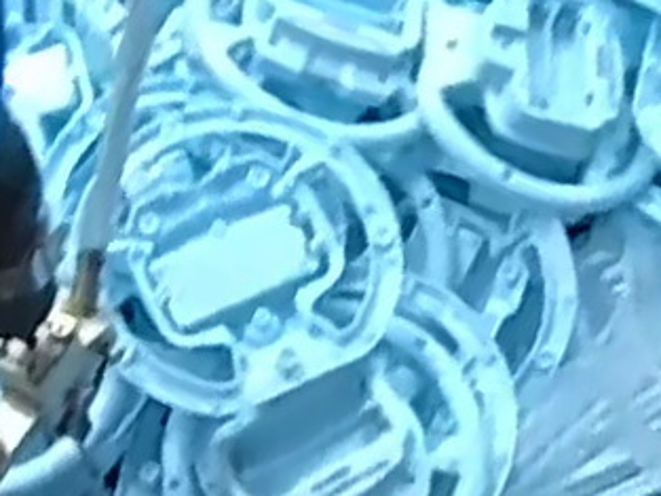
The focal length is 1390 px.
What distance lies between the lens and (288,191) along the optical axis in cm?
47.1

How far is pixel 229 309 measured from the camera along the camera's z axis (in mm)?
455

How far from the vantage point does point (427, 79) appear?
1.639 feet

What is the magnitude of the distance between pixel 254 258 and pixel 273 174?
0.032m

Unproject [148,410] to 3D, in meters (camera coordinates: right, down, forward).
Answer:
(-0.063, 0.056, 0.481)

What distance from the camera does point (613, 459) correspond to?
1.601 ft

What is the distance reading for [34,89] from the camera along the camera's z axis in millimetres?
504

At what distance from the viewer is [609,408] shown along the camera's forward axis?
19.39 inches

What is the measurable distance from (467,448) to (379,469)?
0.104 ft

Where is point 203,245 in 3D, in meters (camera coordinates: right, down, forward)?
(-0.042, -0.001, 0.461)

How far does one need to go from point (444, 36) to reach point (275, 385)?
147 millimetres

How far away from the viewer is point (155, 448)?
0.481m

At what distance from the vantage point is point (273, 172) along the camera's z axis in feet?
1.556

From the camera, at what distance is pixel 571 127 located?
0.502 meters

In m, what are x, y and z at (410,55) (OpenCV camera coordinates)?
(0.029, -0.070, 0.502)
